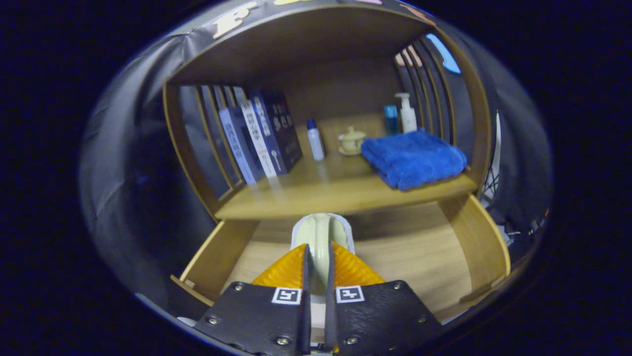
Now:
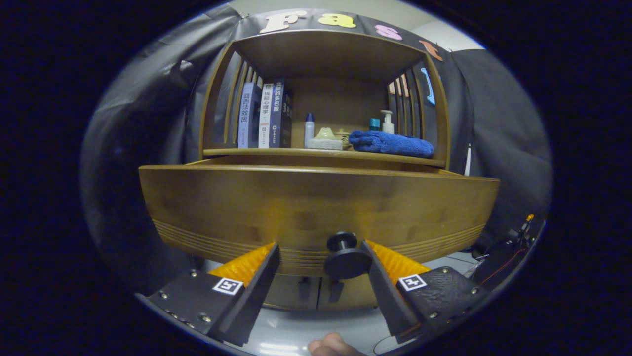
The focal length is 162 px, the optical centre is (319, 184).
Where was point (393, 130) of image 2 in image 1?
[415, 118]
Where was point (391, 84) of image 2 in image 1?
[397, 55]
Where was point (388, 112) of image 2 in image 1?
[404, 96]
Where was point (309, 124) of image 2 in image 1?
[313, 134]
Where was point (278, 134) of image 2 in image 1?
[280, 159]
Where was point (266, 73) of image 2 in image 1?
[240, 80]
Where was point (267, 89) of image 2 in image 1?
[247, 109]
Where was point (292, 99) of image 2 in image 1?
[285, 104]
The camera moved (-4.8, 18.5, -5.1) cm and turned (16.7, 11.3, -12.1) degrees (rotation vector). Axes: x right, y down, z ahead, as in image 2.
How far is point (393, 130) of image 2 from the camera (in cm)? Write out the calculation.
In image 1: (415, 118)
Lens distortion: too large to triangulate
Depth by eye ≈ 51.7 cm
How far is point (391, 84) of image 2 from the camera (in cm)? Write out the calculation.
In image 1: (397, 55)
Lens distortion: too large to triangulate
Depth by eye ≈ 51.4 cm
